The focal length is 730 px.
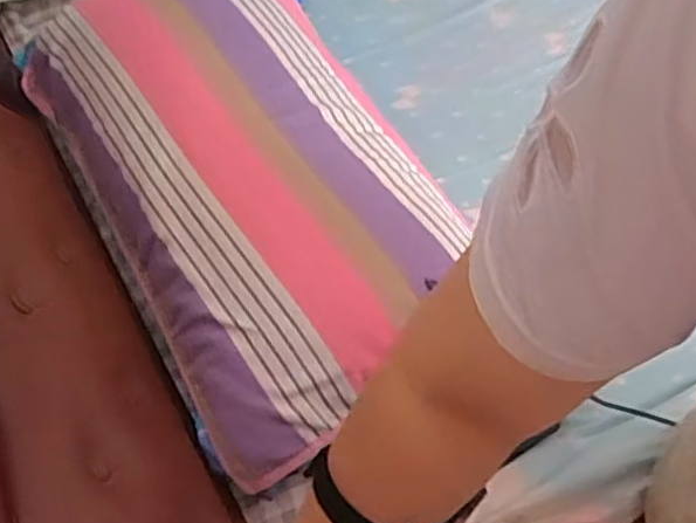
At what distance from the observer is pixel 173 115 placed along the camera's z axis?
852 millimetres

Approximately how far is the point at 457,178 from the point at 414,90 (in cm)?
14.9

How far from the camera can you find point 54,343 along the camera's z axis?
0.595m

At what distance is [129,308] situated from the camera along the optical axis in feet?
2.583

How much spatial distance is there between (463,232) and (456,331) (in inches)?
17.19

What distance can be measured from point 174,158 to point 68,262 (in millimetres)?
174

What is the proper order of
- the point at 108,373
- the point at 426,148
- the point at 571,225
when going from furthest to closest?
the point at 426,148
the point at 108,373
the point at 571,225

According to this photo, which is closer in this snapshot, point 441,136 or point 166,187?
point 166,187

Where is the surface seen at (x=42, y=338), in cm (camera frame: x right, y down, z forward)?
(-25.5, 6.4, 58.9)

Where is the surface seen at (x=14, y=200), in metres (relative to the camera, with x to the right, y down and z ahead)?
(-0.338, -0.062, 0.714)

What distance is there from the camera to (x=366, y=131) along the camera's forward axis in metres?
0.849

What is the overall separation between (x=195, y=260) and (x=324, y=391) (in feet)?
0.599

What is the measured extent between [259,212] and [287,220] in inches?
1.26

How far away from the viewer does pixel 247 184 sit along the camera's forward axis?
0.799m

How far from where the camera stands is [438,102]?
102.2cm

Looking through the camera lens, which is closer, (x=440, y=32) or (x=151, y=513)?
(x=151, y=513)

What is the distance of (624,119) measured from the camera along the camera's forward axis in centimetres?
22.6

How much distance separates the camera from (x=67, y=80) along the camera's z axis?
885 mm

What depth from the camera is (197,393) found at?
714 mm

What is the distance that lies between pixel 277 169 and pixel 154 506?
15.27 inches

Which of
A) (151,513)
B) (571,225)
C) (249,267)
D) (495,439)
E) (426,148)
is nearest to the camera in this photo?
(571,225)

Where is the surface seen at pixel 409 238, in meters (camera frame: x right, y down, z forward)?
(0.064, -0.025, 0.795)

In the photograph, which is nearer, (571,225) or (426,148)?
(571,225)
